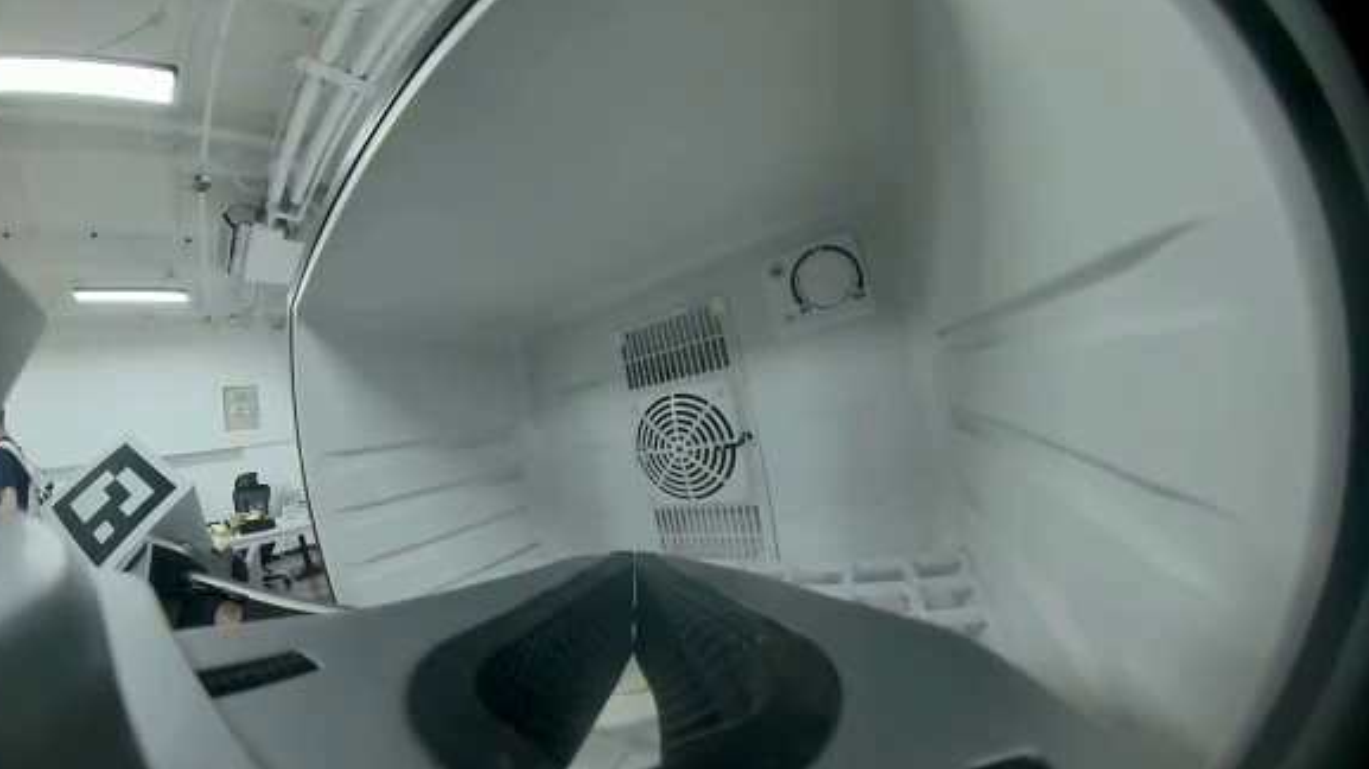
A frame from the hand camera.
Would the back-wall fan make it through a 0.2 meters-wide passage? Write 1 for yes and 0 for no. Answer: 1
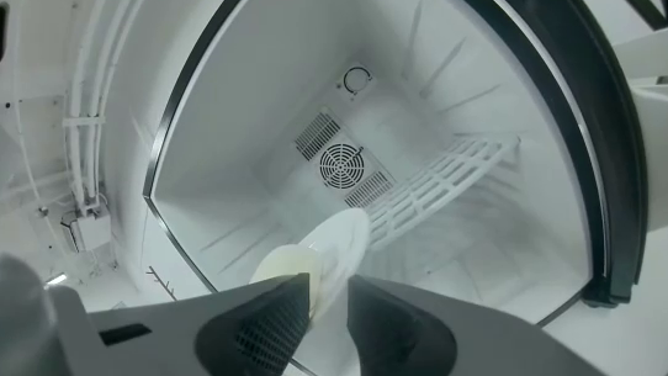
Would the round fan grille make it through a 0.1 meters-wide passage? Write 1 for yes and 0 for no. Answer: 1
